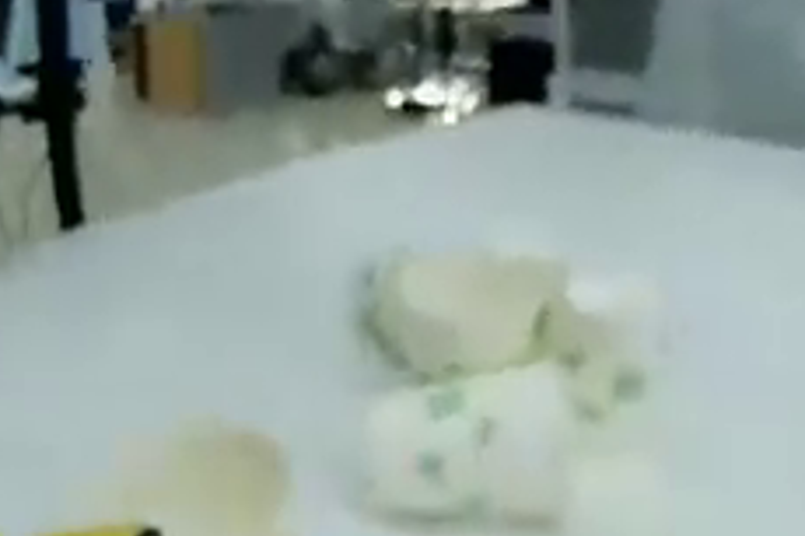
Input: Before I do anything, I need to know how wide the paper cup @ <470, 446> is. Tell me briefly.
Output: Just about 8.4 centimeters.
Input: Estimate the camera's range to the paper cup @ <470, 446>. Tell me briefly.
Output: 29.1 centimeters from the camera.
